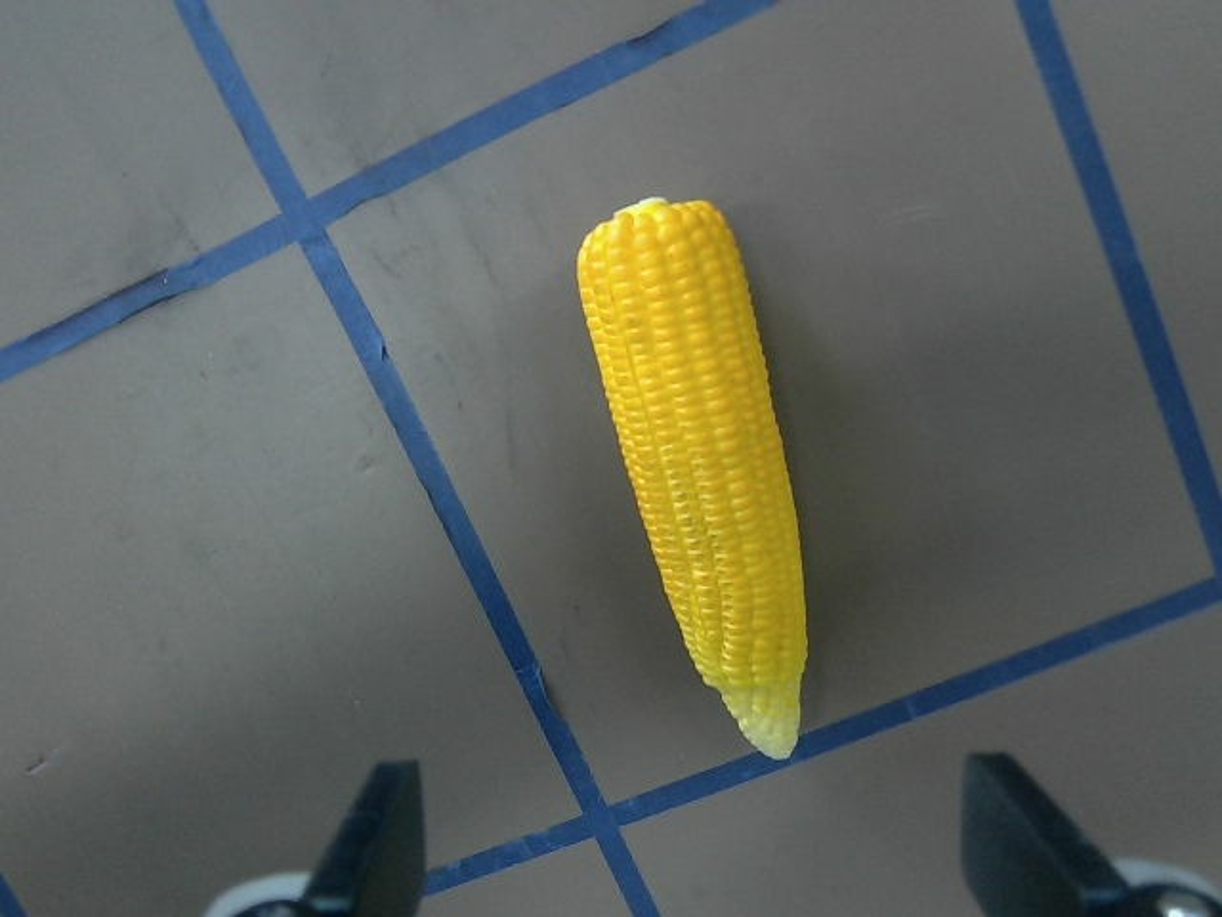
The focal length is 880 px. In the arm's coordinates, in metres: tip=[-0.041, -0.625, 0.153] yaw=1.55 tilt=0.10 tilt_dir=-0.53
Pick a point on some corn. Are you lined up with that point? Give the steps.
Corn: at (659, 268)
Going straight down, the gripper lands at: (673, 576)
Gap right in the image ~ -0.005 m
Gap up in the image ~ 0.093 m
Image right, in the arm's axes = (cos(yaw), sin(yaw)) = (cos(1.55), sin(1.55)) = (0.021, 1.000)
Image up, in the arm's axes = (-sin(yaw), cos(yaw)) = (-1.000, 0.021)
Move = gap right * image right + gap up * image up = -0.005 * (0.021, 1.000) + 0.093 * (-1.000, 0.021) = (-0.093, -0.003) m
New position = tip + move = (-0.041, -0.625) + (-0.093, -0.003) = (-0.134, -0.628) m
Distance to move = sqrt((-0.093)**2 + (-0.003)**2) = 0.093 m
Lined up (within 0.02 m)? 0.093 >= 0.02, so no
